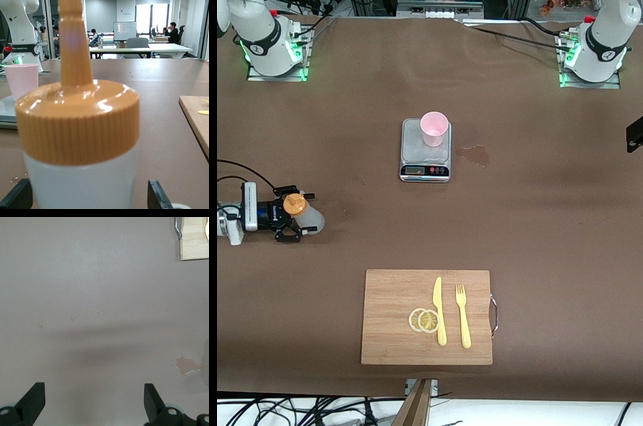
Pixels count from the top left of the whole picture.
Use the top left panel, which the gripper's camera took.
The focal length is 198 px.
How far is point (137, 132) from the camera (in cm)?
9.9
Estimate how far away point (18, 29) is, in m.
0.91
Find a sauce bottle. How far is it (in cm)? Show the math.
Pixel: (80, 157)
Opposite edges: (16, 111), (139, 111)
Apparent span = 139 − 16 = 123 px
Actual span ≈ 5.5 cm
Depth = focal length × actual span ÷ apparent span = 198 × 5.5 ÷ 123 = 8.9 cm
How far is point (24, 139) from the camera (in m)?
0.09
